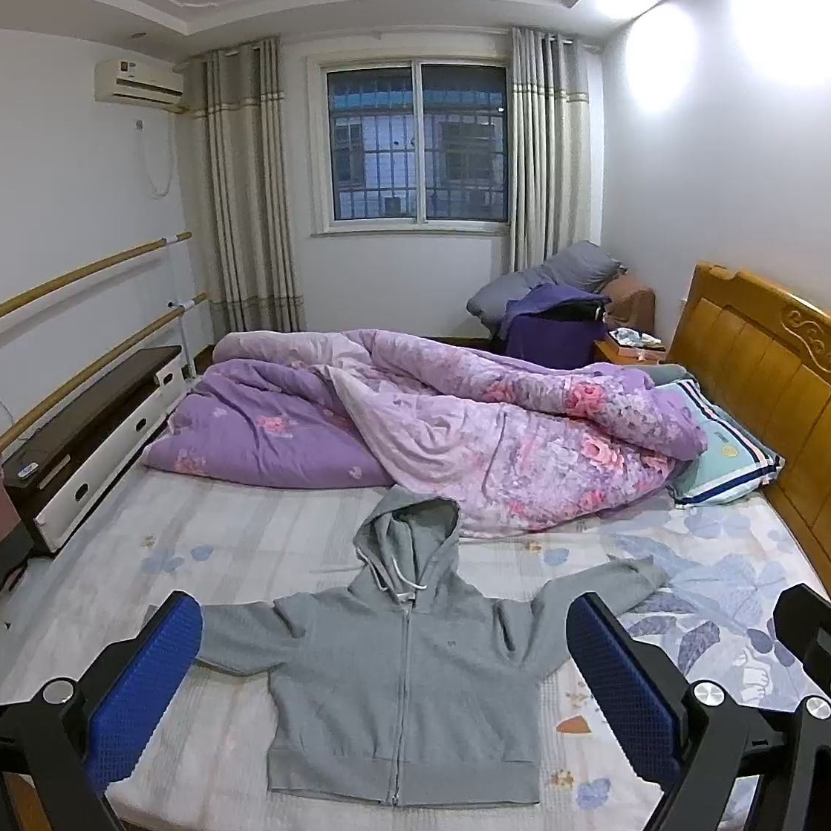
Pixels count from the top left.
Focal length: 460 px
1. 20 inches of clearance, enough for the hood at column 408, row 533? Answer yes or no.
yes
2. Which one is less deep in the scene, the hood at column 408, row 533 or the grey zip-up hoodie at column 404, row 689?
the grey zip-up hoodie
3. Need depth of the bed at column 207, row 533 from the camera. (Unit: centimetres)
108.3 centimetres
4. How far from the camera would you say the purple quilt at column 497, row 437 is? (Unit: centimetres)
118.9 centimetres
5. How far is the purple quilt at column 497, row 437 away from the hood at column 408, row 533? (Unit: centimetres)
36.7 centimetres
